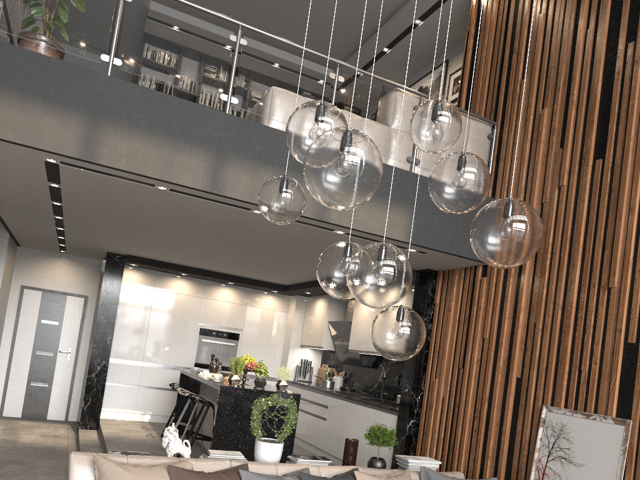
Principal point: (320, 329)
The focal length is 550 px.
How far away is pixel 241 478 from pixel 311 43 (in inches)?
260

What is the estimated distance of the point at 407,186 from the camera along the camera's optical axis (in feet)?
15.2

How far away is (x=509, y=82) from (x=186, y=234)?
11.4 ft

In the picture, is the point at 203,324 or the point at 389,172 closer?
the point at 389,172

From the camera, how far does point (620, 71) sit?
4035mm

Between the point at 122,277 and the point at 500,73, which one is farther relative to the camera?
the point at 122,277

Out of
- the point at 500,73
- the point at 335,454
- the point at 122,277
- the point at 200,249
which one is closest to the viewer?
the point at 500,73

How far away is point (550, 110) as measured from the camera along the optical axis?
182 inches

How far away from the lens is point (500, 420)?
15.2 ft

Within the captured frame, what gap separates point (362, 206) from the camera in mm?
4463

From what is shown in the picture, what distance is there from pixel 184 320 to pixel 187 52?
510cm

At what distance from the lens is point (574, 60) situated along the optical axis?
442 centimetres

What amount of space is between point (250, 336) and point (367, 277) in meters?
7.25

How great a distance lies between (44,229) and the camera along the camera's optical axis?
6577 millimetres

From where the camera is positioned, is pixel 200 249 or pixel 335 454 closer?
pixel 200 249

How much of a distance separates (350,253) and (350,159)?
669 millimetres

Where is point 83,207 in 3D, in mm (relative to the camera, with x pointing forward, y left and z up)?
(5051, 2184, 1125)

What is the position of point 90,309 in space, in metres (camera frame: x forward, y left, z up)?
(8.98, 3.77, 0.32)

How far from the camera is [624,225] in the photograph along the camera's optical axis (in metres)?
3.82

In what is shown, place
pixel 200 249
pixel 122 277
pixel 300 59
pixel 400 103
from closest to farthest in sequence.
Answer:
pixel 300 59 < pixel 400 103 < pixel 200 249 < pixel 122 277

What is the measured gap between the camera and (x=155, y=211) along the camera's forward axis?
4812 millimetres

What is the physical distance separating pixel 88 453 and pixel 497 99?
4744 millimetres

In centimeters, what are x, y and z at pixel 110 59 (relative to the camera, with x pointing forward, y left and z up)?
(373, 143, 184)
